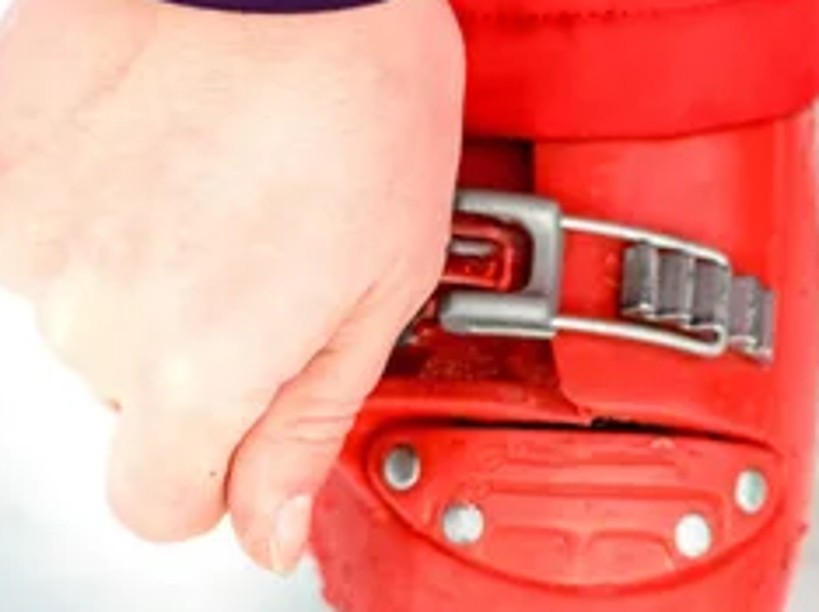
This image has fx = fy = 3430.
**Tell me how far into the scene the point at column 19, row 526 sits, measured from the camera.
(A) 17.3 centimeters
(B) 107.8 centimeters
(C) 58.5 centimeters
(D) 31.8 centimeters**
(B) 107.8 centimeters

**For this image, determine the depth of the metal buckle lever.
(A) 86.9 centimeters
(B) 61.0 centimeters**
(A) 86.9 centimeters

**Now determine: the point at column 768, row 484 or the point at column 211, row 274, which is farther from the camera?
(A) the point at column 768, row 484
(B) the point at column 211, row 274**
(A) the point at column 768, row 484

